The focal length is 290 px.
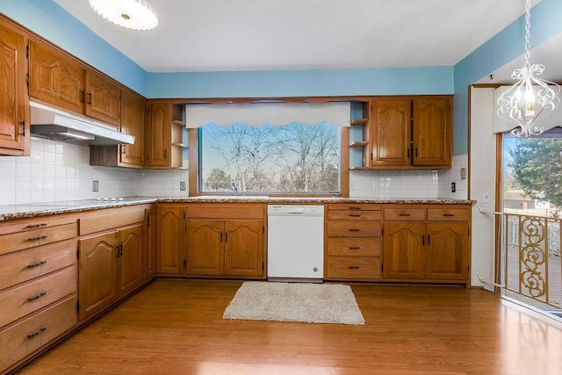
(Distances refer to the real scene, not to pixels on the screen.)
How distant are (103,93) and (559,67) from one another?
415cm

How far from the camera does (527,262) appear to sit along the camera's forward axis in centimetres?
279

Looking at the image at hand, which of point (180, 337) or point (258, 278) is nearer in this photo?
point (180, 337)

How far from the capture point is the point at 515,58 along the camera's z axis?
95.9 inches

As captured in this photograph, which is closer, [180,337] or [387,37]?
[180,337]

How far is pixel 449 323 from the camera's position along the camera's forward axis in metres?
2.26

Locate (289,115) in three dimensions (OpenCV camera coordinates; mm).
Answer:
(103, -886, 3586)

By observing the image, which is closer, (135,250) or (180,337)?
(180,337)

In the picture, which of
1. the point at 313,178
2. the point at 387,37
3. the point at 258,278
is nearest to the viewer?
the point at 387,37

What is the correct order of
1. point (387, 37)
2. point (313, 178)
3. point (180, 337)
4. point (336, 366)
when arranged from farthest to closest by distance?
point (313, 178), point (387, 37), point (180, 337), point (336, 366)

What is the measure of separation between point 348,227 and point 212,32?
2.31 metres

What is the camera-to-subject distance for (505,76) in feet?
9.32

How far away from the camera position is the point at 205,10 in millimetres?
2285

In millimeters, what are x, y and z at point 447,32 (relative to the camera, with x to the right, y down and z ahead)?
(1487, -1381, 2605)

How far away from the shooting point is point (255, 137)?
12.6ft

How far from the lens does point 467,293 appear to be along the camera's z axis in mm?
2904

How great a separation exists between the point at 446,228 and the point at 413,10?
2.10m

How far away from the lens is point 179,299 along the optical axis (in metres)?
2.70

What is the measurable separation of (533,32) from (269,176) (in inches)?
111

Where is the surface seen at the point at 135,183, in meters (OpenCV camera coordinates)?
(-1.90, -0.06, 3.81)

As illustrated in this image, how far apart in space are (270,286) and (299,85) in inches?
90.3

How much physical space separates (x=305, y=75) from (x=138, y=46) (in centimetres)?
179

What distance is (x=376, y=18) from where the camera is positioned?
2.38 m
